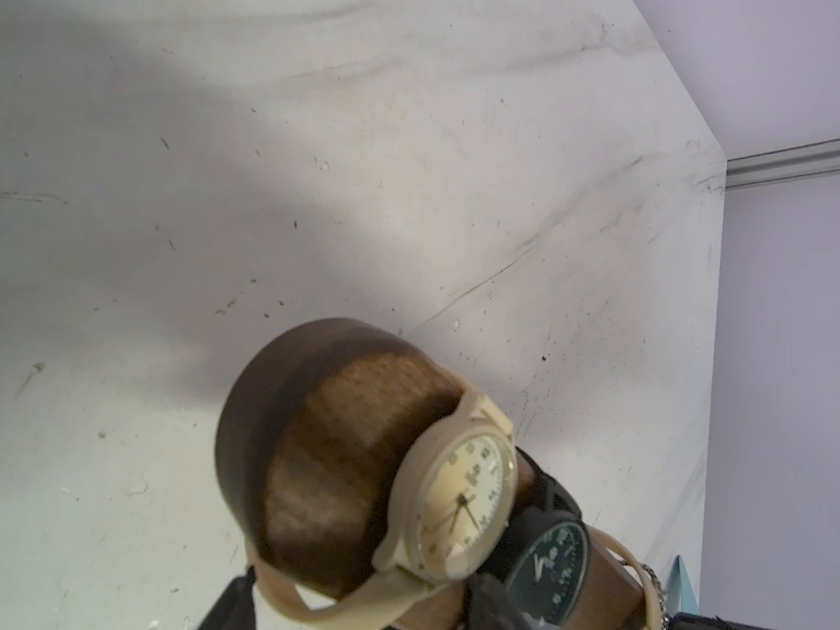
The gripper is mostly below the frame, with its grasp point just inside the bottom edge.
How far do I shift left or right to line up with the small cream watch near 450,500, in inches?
0.6 inches right
